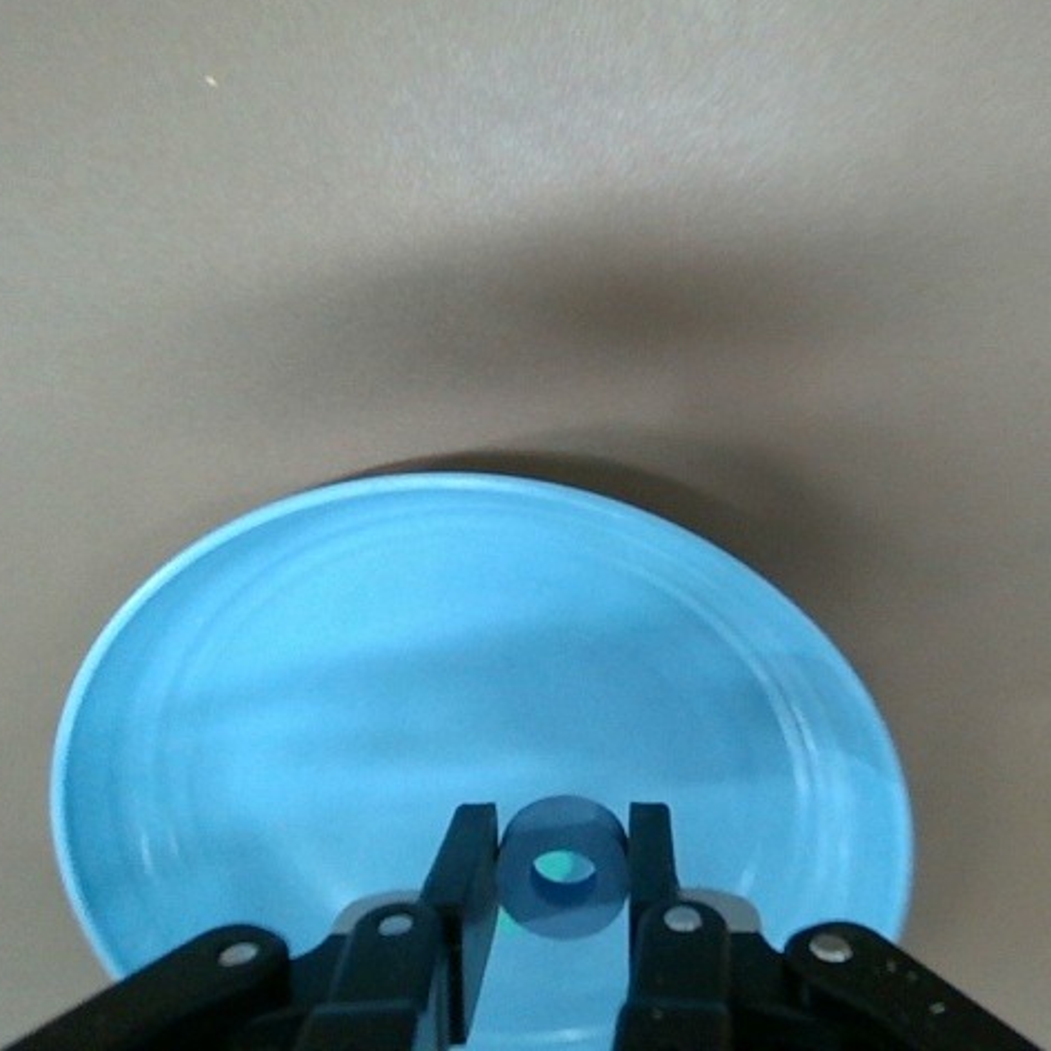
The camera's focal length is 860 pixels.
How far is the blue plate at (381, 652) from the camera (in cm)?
18.5
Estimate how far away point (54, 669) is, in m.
0.210
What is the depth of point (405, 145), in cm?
16.8
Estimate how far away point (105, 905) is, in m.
0.205
